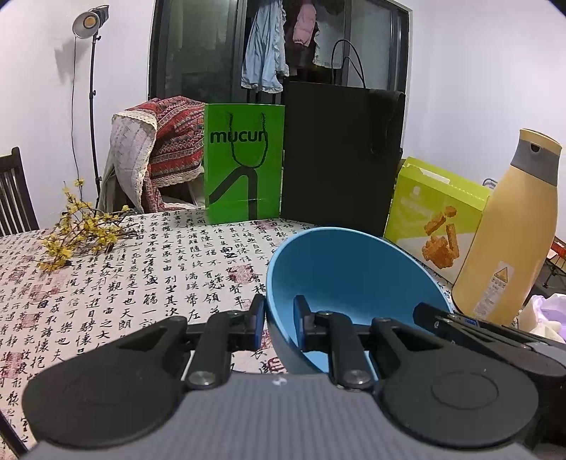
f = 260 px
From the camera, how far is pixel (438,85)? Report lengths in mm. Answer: 2170
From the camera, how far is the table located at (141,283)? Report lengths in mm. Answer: 400
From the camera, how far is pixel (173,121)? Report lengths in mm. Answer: 967
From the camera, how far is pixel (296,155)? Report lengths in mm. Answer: 592
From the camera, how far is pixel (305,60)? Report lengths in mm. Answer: 2582
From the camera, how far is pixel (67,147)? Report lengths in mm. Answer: 1320
